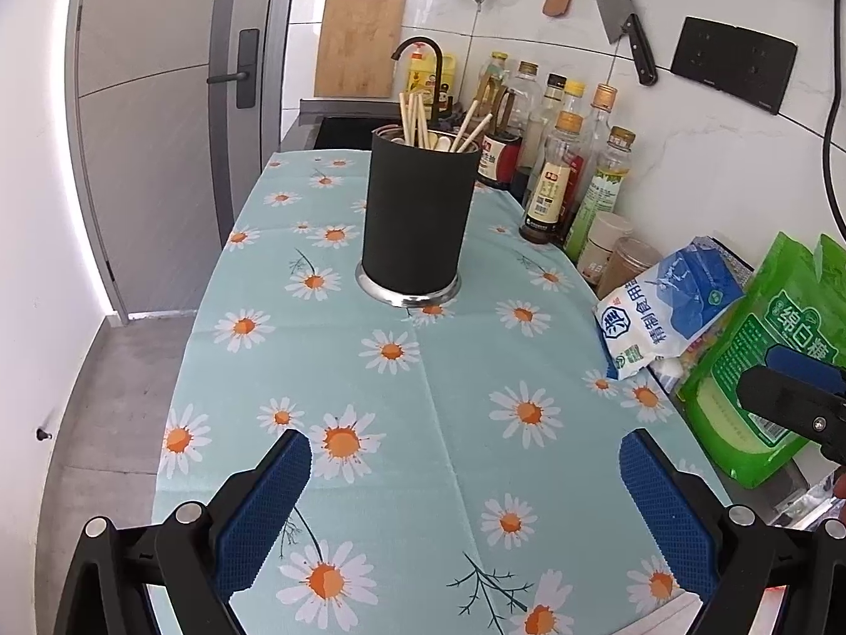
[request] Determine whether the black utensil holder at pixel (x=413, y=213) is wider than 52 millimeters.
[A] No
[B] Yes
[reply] [B] Yes
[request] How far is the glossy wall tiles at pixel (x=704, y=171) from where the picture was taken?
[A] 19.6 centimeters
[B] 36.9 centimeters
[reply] [B] 36.9 centimeters
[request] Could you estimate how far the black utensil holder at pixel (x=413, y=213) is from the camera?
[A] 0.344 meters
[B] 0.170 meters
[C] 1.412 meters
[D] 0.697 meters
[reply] [A] 0.344 meters
